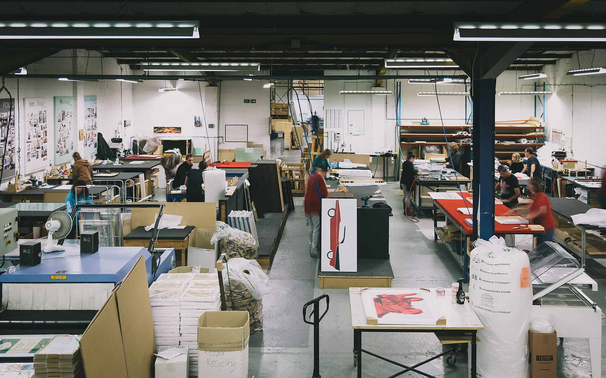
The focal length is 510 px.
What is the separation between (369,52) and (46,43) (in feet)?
26.9

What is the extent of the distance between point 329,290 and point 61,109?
26.7 feet

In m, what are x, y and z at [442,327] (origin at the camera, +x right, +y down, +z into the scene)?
(1.10, 1.09, 3.99)

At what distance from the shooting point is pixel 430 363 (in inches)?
192

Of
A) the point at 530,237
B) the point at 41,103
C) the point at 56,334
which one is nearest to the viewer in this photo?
the point at 56,334

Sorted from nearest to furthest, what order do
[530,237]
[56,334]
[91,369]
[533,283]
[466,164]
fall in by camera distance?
[91,369]
[56,334]
[533,283]
[530,237]
[466,164]

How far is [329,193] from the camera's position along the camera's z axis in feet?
27.9

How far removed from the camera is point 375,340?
5363 millimetres

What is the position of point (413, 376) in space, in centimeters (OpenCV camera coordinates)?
(101, 171, 462)

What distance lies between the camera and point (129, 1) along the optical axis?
5.84 m

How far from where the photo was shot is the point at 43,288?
3.91 m

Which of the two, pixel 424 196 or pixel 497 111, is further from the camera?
pixel 497 111

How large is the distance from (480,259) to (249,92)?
12.7 m

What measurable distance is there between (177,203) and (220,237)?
1.12 metres

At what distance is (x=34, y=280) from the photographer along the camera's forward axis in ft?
12.8

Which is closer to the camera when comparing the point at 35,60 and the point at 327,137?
the point at 35,60

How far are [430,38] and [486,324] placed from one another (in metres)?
4.31

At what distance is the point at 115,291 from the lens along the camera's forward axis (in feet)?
11.9

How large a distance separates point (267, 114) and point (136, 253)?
11.9 metres

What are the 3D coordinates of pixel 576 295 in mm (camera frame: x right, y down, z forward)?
(2527, 988, 4684)

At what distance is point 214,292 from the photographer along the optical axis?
4582mm

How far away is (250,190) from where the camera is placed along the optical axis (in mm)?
10453

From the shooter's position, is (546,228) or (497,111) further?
(497,111)
